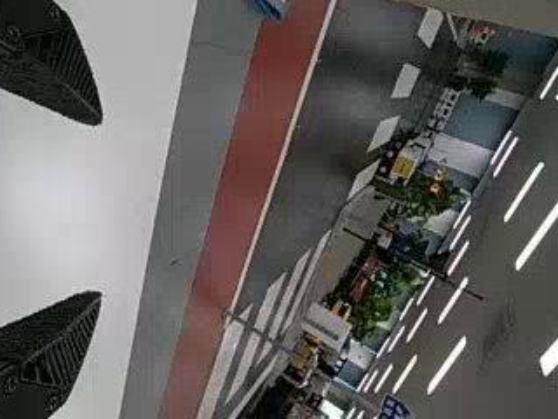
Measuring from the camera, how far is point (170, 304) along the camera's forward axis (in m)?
2.447

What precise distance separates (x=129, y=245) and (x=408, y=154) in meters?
8.780

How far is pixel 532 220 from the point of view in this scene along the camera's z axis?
629.1 cm

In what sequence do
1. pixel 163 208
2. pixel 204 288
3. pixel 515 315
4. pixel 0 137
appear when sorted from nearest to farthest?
pixel 0 137 < pixel 163 208 < pixel 204 288 < pixel 515 315

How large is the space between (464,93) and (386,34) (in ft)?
35.842

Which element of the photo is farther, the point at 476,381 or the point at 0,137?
the point at 476,381

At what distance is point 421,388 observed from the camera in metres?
7.389

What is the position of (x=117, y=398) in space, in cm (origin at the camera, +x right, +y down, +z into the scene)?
(-25.2, 29.5, 56.6)

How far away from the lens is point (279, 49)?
7.395 feet

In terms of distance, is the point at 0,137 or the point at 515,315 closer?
the point at 0,137

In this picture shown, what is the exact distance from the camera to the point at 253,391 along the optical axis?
7253mm

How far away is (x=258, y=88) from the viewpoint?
2228 mm

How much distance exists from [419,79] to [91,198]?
880.8cm

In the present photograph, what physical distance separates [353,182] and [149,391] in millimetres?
4970

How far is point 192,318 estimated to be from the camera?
292.4 centimetres

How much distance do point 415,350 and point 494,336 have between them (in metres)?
4.404

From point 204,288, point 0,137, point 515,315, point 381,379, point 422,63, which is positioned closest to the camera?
point 0,137

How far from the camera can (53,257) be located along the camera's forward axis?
0.332 metres

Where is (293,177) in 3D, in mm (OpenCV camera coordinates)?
(129, -306, 3613)

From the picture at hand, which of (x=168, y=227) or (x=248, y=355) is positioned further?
(x=248, y=355)

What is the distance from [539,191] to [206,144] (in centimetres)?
665.0

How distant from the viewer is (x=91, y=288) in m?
0.399

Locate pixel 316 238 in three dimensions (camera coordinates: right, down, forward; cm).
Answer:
(57.2, 45.5, 605.5)
